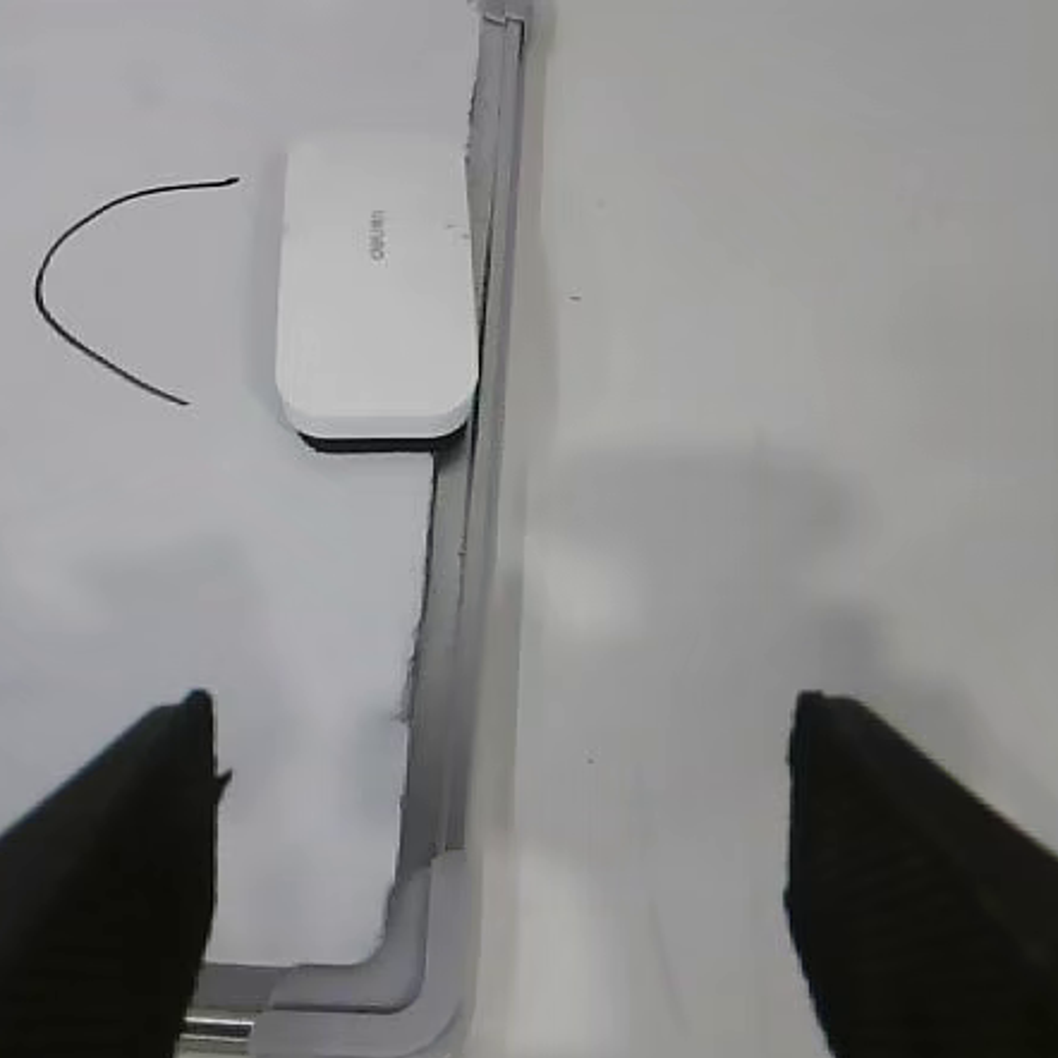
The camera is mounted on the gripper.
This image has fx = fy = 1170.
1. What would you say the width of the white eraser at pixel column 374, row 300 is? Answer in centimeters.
6.0 centimeters, roughly.
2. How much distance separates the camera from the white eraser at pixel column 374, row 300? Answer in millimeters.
369 millimeters or so.
